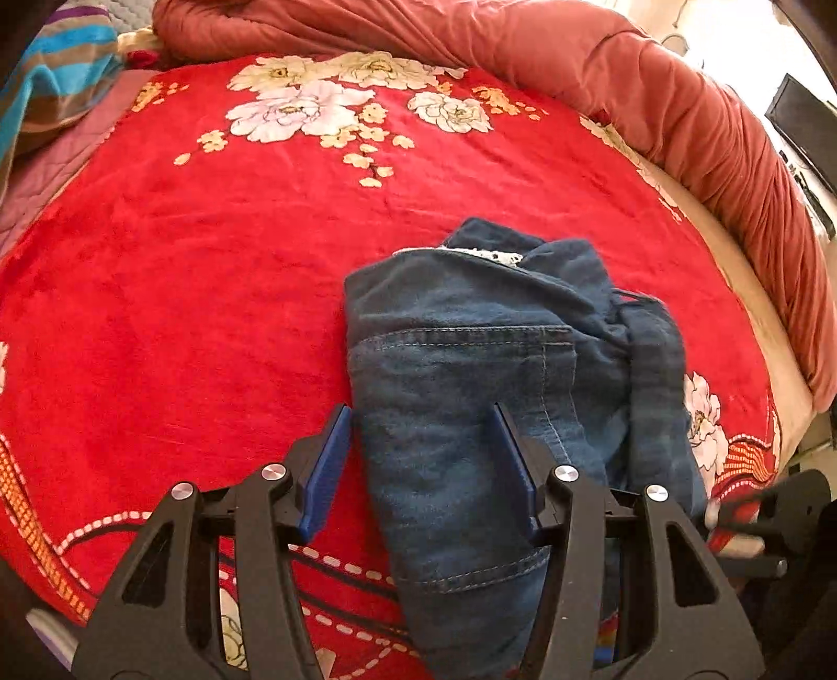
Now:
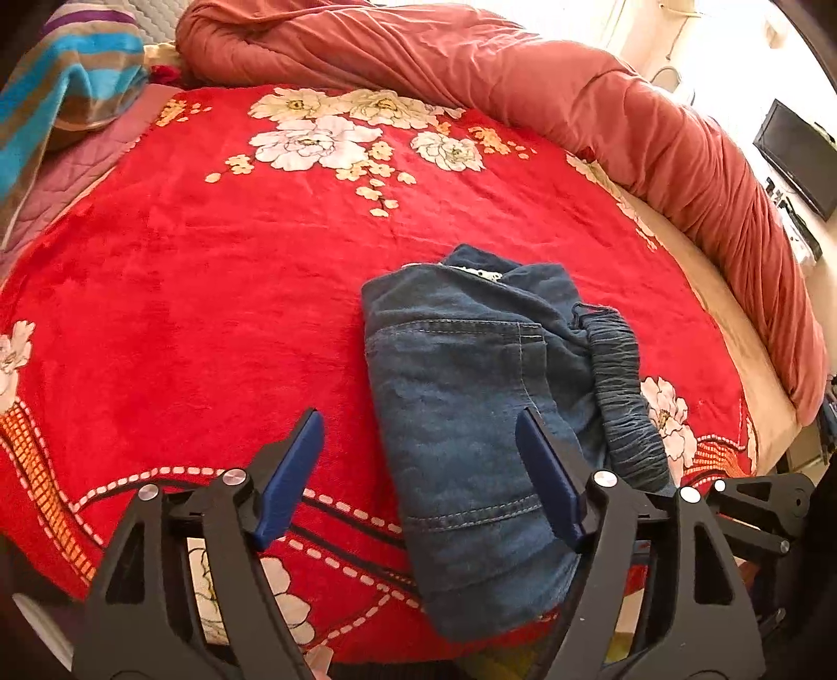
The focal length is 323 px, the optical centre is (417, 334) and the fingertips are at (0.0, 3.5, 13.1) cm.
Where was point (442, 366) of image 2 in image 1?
[443, 389]
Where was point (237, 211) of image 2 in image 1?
[207, 194]
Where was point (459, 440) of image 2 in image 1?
[463, 484]
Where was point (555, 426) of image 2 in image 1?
[581, 457]
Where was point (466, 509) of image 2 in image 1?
[469, 569]
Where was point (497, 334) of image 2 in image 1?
[515, 343]
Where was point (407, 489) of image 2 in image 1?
[401, 549]
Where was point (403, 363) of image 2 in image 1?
[393, 387]
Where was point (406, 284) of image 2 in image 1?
[398, 276]
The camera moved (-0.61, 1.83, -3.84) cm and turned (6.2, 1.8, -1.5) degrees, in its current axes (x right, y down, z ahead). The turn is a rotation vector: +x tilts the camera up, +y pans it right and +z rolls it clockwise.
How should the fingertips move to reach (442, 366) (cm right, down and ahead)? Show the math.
Same point in image 1: (443, 389)
Lens distortion: small
Without the rotation = (443, 389) rotated by (-6.2, -1.8, 1.5) degrees = (431, 426)
Parallax in y = 426 - 366 = 60 px
Pixels from centre = 426 - 334 = 92 px
Depth = (focal length * move down - pixels from centre * move ahead) / parallax = (323 * 1.83 - 92 * (-3.84)) / 60 = (591.09 - (-353.28)) / 60 = 944.37 / 60 = 15.7 cm
Right of the camera = (x - centre x) * depth / focal length = (442 - 417) * 15.7 / 323 = 1.2 cm
Down from the camera = (y - centre y) * depth / focal length = (366 - 334) * 15.7 / 323 = 1.6 cm
From the fingertips = (right, down, depth) - fingertips = (1.2, 1.6, 15.7) - (0.0, 3.5, 13.1) = (1.2, -1.9, 2.6) cm
Is that point where the fingertips would close? no
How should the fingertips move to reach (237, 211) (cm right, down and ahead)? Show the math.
Same point in image 1: (207, 194)
Lens distortion: too large to triangulate
Depth ~ 23.4 cm
Right of the camera ~ -15.7 cm
Down from the camera ~ -10.7 cm
From the fingertips = (right, down, depth) - fingertips = (-15.7, -10.7, 23.4) - (0.0, 3.5, 13.1) = (-15.7, -14.2, 10.3) cm
Is that point where the fingertips would close? no
